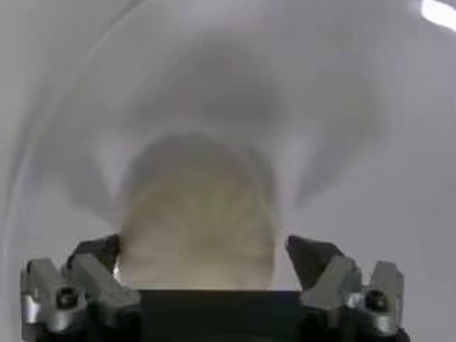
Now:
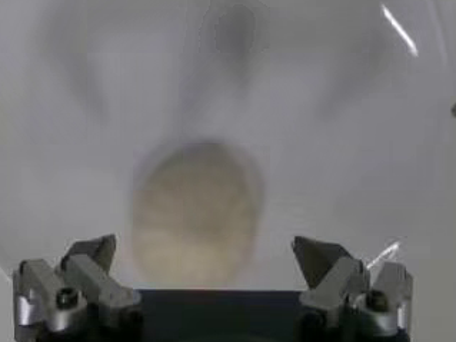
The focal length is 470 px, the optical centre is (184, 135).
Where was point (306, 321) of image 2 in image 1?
on the gripper
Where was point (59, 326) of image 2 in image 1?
on the gripper
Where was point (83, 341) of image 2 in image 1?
on the gripper
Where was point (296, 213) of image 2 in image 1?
out of view
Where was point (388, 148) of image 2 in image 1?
out of view
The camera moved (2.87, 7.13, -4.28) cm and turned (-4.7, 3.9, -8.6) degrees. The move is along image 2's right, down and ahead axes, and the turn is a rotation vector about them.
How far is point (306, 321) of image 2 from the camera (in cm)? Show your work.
In image 1: it moves with the camera, so can't triangulate
Depth ≈ 14.9 cm
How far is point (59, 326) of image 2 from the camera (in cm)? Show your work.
In image 1: it moves with the camera, so can't triangulate
Depth ≈ 14.0 cm
